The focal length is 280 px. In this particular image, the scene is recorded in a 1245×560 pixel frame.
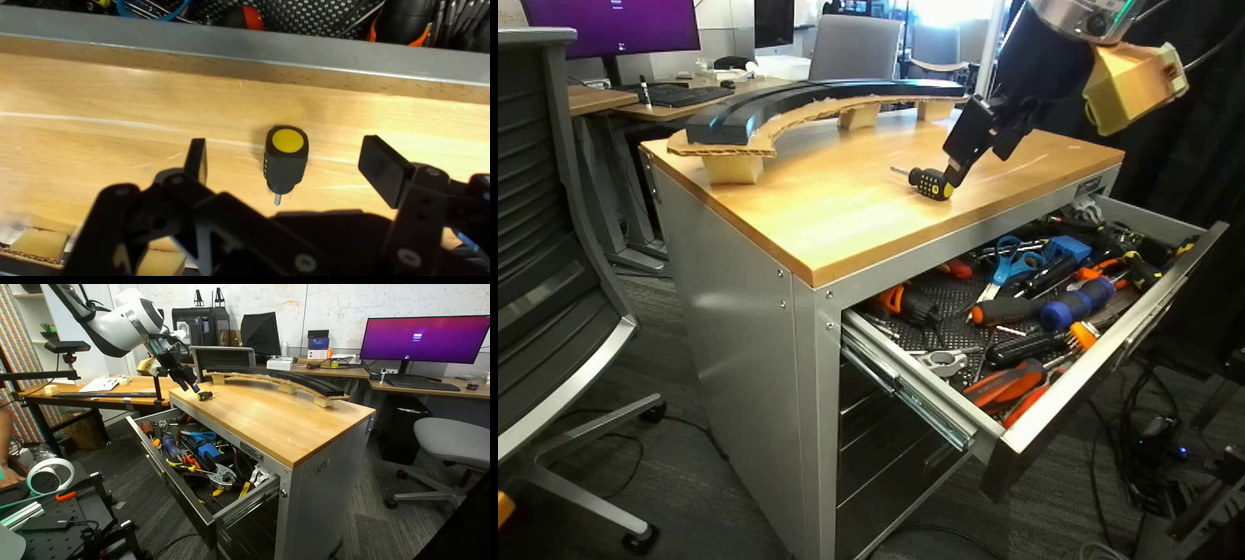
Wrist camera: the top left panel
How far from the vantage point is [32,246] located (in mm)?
427

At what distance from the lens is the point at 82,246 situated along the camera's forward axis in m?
0.078
